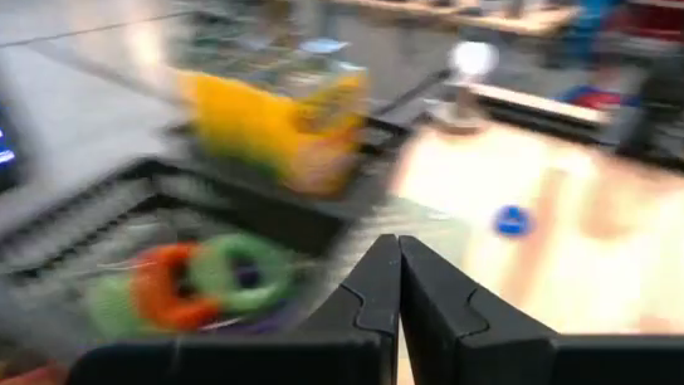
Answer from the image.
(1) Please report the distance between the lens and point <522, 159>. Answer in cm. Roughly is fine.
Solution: 64 cm from the camera.
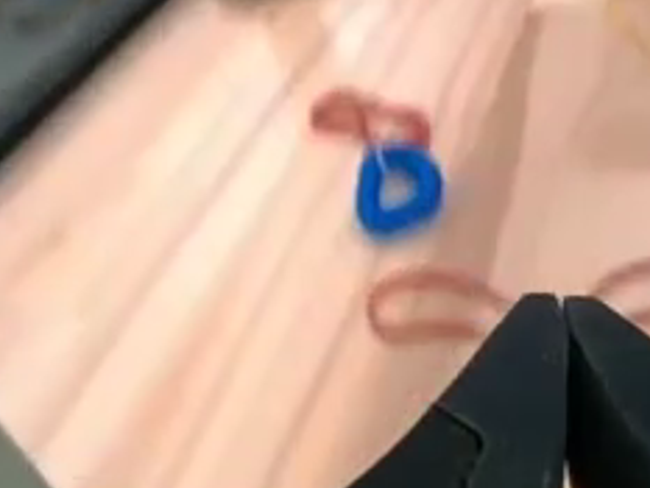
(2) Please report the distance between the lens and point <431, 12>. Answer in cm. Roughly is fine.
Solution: 56 cm from the camera.
